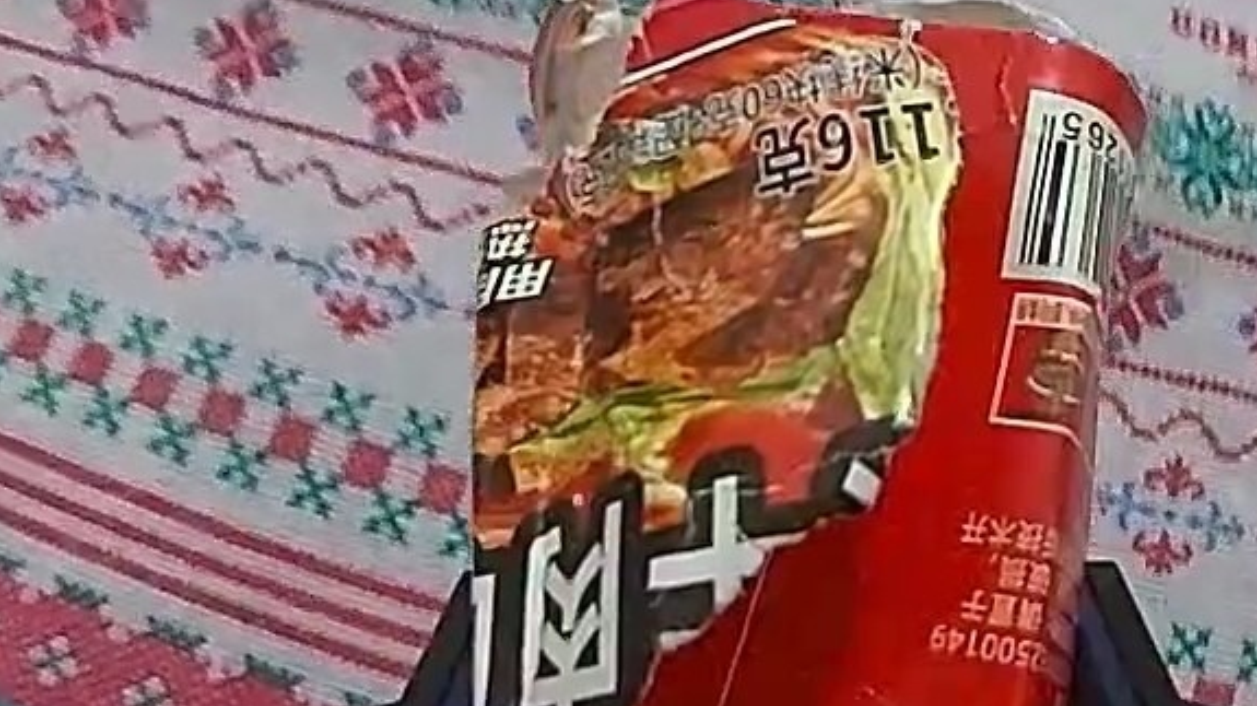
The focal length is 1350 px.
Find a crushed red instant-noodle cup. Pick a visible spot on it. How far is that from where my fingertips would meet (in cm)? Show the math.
Where the fingertips would meet: pixel (790, 628), depth ~ 13.1 cm
Crushed red instant-noodle cup: pixel (788, 333), depth ~ 8.8 cm
Forward = object depth - fingertip depth = 8.8 - 13.1 = -4.3 cm
Right of the fingertips ~ 0.0 cm
Down from the fingertips ~ -3.1 cm
Distance = sqrt(forward**2 + right**2 + down**2) = sqrt((-4.3)**2 + 0.0**2 + (-3.1)**2) = 5.3 cm
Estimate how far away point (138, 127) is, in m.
0.19
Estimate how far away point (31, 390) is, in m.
0.17
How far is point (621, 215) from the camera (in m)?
0.10
